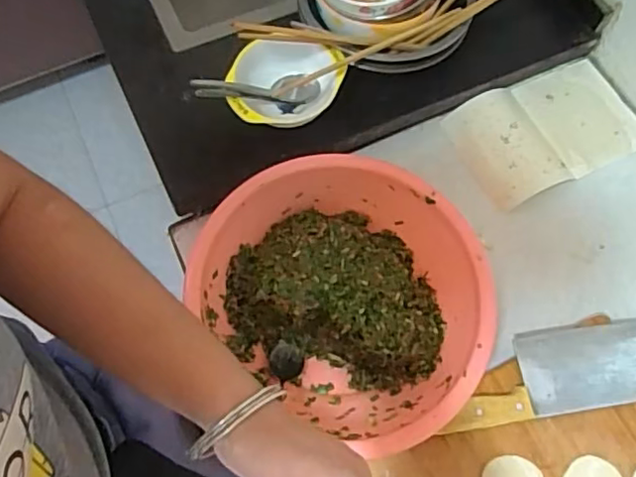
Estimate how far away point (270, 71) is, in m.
0.657
